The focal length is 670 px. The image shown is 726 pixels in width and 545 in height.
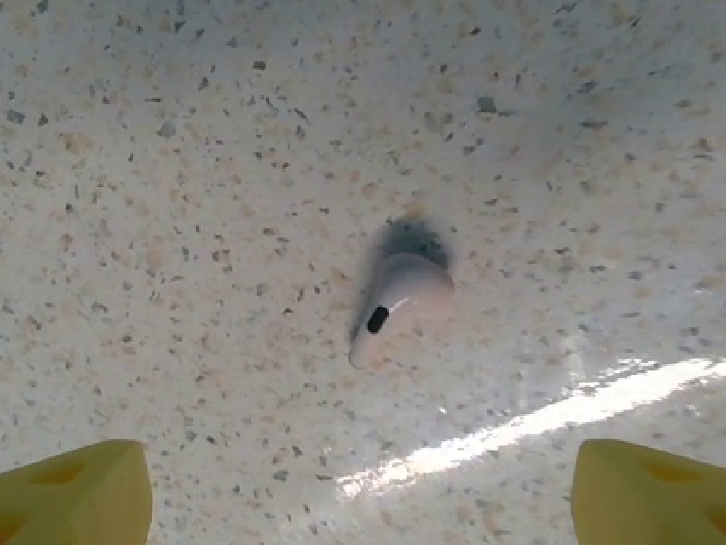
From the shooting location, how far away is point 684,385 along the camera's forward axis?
0.484 feet

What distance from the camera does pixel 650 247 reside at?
5.41 inches

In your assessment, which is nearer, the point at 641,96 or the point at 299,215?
the point at 641,96

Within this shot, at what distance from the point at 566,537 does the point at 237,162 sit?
0.397 ft

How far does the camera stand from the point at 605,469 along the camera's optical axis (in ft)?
0.277

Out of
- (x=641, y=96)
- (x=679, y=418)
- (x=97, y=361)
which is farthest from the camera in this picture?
(x=97, y=361)

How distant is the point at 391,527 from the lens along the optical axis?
0.180 m

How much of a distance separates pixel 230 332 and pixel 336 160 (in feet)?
0.174

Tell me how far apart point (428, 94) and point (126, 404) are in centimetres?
11.7

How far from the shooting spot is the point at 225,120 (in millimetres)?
146

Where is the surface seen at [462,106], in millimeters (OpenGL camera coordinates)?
(20, 34, -134)

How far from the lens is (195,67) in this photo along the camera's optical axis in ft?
0.469

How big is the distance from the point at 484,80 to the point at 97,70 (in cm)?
8.7

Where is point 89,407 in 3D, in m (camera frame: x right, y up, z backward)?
(-0.077, -0.038, -0.187)

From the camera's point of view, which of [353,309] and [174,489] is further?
[174,489]

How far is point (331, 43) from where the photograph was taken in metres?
0.135

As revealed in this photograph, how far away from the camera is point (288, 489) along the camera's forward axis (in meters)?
0.183

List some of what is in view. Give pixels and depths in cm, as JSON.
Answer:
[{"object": "loose earbud", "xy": [399, 293], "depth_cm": 13.9}]
